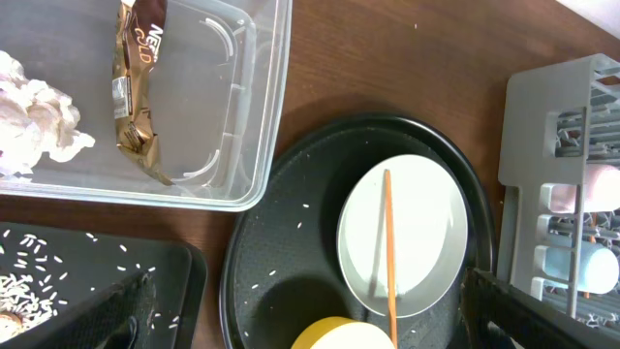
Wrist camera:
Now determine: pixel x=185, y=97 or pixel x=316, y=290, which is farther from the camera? I'd go with pixel x=316, y=290.
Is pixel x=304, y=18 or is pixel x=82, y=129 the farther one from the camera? Pixel x=304, y=18 is the more distant one.
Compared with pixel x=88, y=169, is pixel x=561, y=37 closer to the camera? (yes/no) no
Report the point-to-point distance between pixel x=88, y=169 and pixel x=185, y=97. Estimated: 0.098m.
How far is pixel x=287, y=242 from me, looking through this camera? It's 0.322m away.
